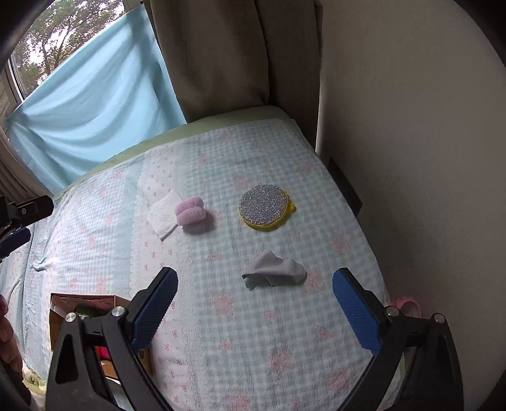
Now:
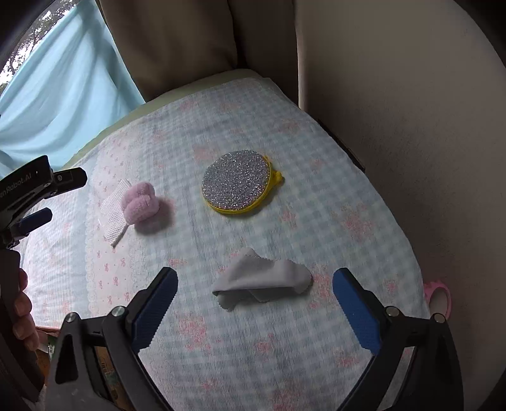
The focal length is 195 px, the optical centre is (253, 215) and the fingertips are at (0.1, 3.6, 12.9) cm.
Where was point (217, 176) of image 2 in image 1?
[251, 201]
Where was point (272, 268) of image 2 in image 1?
[282, 264]
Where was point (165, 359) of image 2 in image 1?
[196, 324]
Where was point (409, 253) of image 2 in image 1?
[374, 266]
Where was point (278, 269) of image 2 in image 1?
[285, 264]
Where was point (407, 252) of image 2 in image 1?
[373, 265]
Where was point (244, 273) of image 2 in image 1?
[264, 264]
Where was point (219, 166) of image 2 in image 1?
[253, 194]
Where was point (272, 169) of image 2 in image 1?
[288, 201]
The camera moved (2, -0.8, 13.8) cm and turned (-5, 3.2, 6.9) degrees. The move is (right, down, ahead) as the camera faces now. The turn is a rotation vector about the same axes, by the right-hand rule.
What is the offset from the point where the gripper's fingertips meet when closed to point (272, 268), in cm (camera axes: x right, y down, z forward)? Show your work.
Same point in image 1: (282, 264)
Lens distortion: small
Without the rotation = (282, 264) rotated by (5, -3.2, -6.9) degrees = (275, 243)
Shift in y = 243 - 268 = -25 px
Pixels from centre = 243 - 215 = 28 px
Depth = (focal length * move down - pixels from centre * move ahead) / shift = (195 * (-0.8) - 28 * 13.8) / (-25) = (-156 - 386.4) / (-25) = -542.4 / (-25) = 21.7 cm
Right of the camera: about 2.2 cm
Down from the camera: about 6.2 cm
From the fingertips = (right, down, depth) - fingertips = (2.2, 6.2, 21.7) - (0.1, 3.6, 12.9) = (2.1, 2.6, 8.8) cm
Would closing now pinch that exact spot? no
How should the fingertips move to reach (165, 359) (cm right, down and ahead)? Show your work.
Same point in image 1: (196, 324)
Lens distortion: too large to triangulate
Depth by eye: about 19.7 cm
Right of the camera: about -12.3 cm
Down from the camera: about 20.3 cm
From the fingertips = (right, down, depth) - fingertips = (-12.3, 20.3, 19.7) - (0.1, 3.6, 12.9) = (-12.4, 16.7, 6.8) cm
Would closing now pinch that exact spot? no
